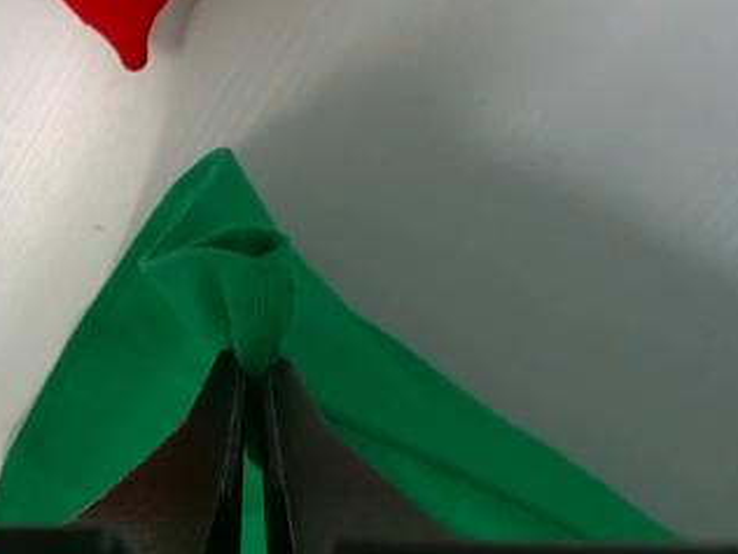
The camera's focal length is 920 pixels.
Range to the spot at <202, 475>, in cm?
Looks like 9 cm.

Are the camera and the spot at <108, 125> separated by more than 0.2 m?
Yes.

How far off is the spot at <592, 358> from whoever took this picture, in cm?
The depth is 34 cm.

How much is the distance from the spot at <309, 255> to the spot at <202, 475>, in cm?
24 cm or so.

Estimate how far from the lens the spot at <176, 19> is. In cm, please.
Maybe 31 cm.

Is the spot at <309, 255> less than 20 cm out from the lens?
No.

